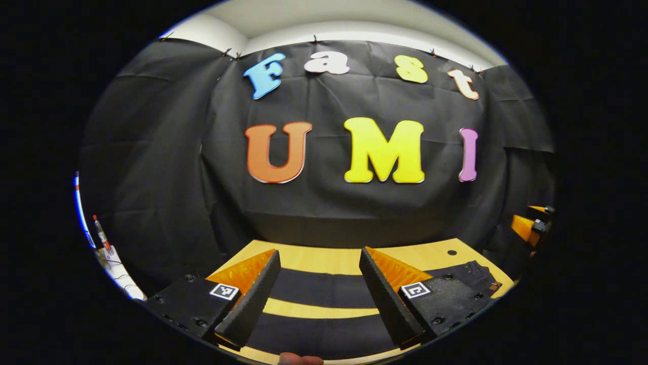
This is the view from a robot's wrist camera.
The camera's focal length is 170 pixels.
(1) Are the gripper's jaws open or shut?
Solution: Open
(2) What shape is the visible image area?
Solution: It is a rounded oval surrounded by black.
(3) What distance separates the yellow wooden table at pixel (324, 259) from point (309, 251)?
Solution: 9.8cm
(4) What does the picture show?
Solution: A fisheye view shows an open black and orange gripper over a light wooden table with dark stripes, facing a black cloth with colourful letters spelling "Fast UMI".
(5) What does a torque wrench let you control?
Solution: How tightly a fastener is turned
